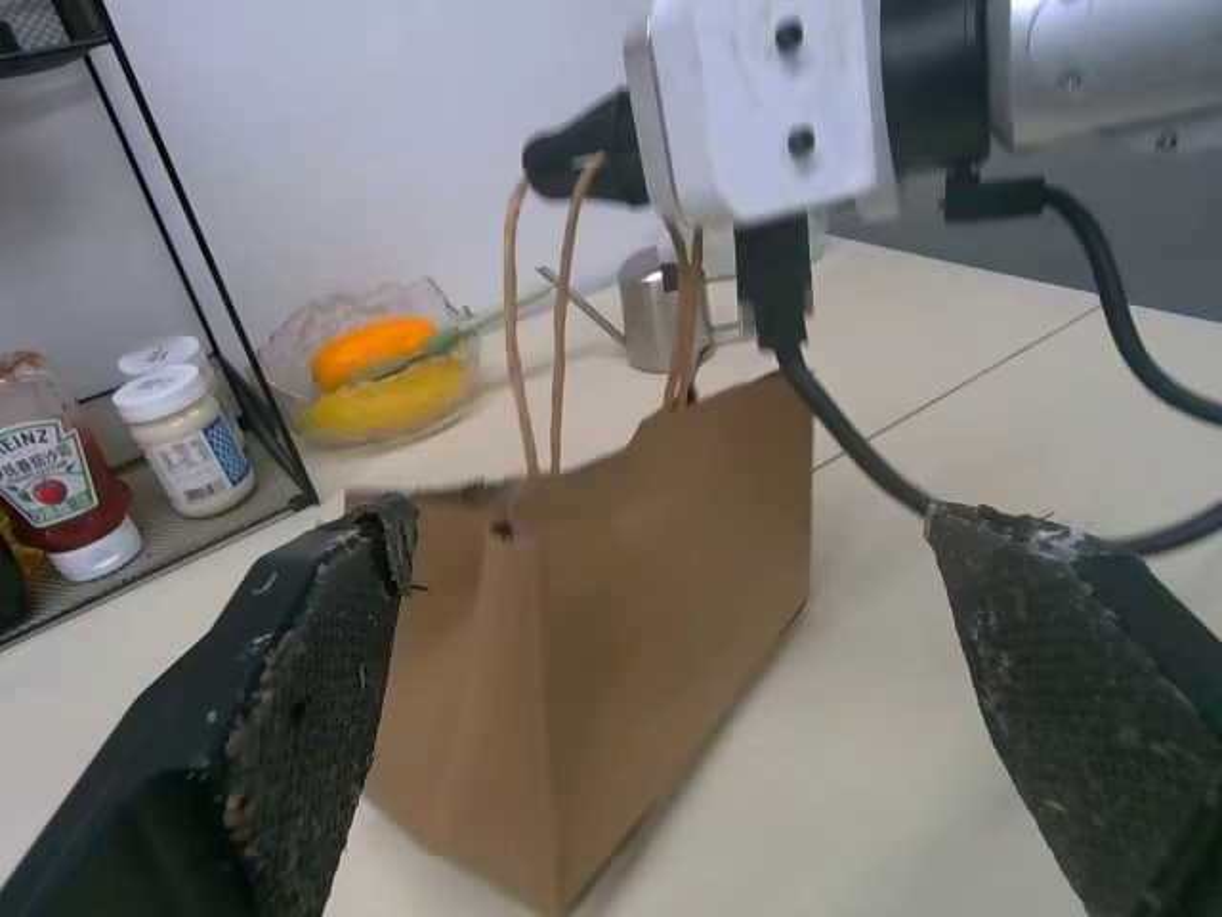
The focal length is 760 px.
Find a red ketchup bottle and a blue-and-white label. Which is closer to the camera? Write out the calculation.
Red ketchup bottle: at (48, 501), depth ≈ 45.6 cm
Blue-and-white label: at (199, 442), depth ≈ 50.3 cm
Compare the depths: 45.6 < 50.3
Closer: red ketchup bottle
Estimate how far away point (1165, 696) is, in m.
0.060
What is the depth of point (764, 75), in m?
0.129
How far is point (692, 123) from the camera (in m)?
0.131
